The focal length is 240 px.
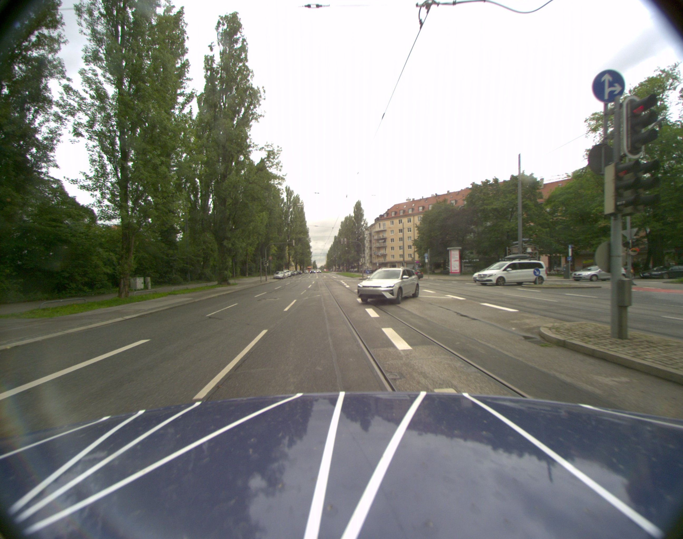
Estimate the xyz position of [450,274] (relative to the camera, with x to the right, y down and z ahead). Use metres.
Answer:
(16.18, 0.41, 36.11)

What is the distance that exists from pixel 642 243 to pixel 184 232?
2764 inches

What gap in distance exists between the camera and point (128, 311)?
10.9 meters

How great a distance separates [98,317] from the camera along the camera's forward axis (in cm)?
964

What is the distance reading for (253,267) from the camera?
51996mm

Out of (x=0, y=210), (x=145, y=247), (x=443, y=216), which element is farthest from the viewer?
(x=443, y=216)

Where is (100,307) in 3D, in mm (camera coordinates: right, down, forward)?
(-12043, 1755, 11914)

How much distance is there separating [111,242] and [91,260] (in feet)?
20.5

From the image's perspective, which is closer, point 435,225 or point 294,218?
point 435,225

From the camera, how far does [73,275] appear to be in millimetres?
17099

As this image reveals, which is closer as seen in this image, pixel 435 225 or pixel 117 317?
pixel 117 317

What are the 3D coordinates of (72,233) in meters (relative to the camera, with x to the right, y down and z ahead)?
(-16.30, -2.35, 14.43)

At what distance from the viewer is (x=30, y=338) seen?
22.2 feet

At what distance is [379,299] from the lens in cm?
1015

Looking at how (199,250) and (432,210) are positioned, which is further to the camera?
(432,210)

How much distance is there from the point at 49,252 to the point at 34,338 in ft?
41.4

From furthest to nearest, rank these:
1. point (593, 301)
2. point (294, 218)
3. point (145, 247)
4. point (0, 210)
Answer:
point (294, 218), point (145, 247), point (0, 210), point (593, 301)

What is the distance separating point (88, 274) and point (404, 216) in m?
72.5

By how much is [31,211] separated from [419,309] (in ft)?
83.2

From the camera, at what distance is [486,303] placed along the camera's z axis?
9.76 metres

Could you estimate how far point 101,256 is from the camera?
62.2 ft

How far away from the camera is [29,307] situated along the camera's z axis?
12.3 metres

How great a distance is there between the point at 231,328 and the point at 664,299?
1788cm
